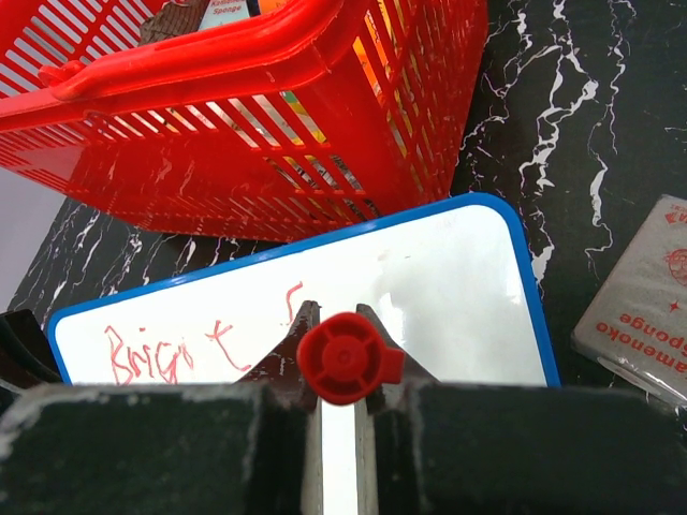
Say which is more distant from the camera: the spot at pixel (465, 306) or the spot at pixel (177, 23).
Answer: The spot at pixel (177, 23).
Verify: the spot at pixel (217, 175) has smaller depth from the camera than the spot at pixel (326, 27).
Answer: No.
camera to the spot at pixel (115, 130) distance pls
Report lengths in meters.
Answer: Around 0.255 meters.
Check whether the distance from the camera to the spot at pixel (579, 282) is below 0.19 meters.
Answer: No.
What's the range from the camera to the spot at pixel (288, 206) in meters?
Answer: Around 0.306 meters.
how far away is the spot at pixel (115, 130) from the spot at pixel (177, 23)
Report lengths in meters.
Answer: Around 0.252 meters.
Any idea how far the spot at pixel (579, 282) is from the spot at pixel (465, 306) in meters?
Answer: Around 0.142 meters.
